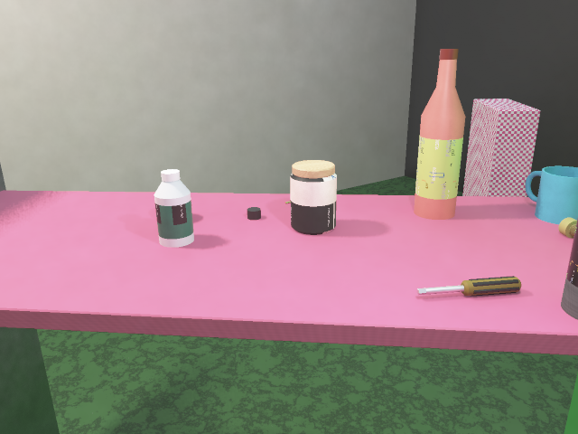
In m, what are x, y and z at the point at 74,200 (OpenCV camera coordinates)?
(-0.475, -0.037, 1.071)

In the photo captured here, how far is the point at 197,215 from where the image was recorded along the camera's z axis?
0.965 metres

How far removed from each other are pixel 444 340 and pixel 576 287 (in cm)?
16.8

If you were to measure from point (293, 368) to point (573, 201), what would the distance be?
50.30 inches

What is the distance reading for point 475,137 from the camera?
2.180 m

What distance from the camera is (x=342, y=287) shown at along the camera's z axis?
2.236 ft

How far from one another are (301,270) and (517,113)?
58.88 inches

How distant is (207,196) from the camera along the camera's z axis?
3.550 ft

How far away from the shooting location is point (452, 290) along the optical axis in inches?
25.46

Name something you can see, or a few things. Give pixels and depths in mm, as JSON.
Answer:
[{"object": "screwdriver", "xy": [479, 287], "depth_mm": 645}, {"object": "mug", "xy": [557, 193], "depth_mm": 881}, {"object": "bottle", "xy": [440, 145], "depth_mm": 879}]

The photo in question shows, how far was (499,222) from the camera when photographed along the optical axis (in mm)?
907

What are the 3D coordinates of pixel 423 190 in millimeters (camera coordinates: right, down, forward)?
(249, -50, 922)

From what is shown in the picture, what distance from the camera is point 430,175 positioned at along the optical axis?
0.904 meters

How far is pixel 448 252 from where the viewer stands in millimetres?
786

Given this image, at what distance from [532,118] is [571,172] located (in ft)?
3.484
